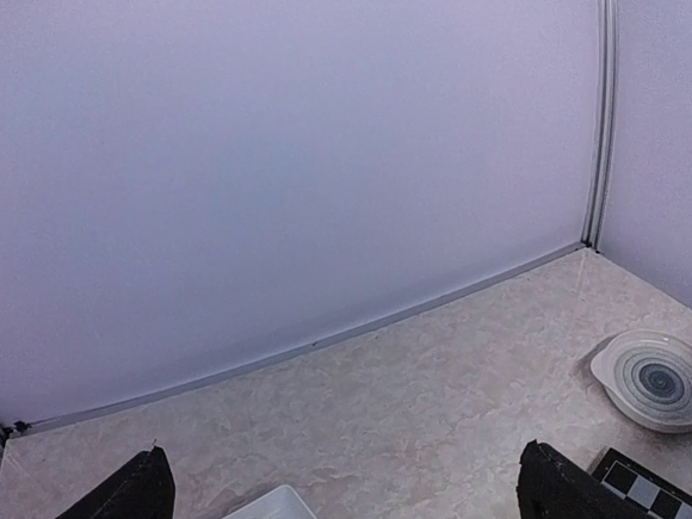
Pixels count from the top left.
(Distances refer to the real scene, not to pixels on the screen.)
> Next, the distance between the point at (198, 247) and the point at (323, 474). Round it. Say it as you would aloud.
thirty-one centimetres
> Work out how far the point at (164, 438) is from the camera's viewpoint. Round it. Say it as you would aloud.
forty-seven centimetres
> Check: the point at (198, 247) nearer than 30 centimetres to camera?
nope
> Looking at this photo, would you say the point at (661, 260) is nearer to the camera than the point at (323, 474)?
nope
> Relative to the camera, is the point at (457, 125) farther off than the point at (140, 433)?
yep
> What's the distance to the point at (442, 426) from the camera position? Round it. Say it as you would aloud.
forty-six centimetres
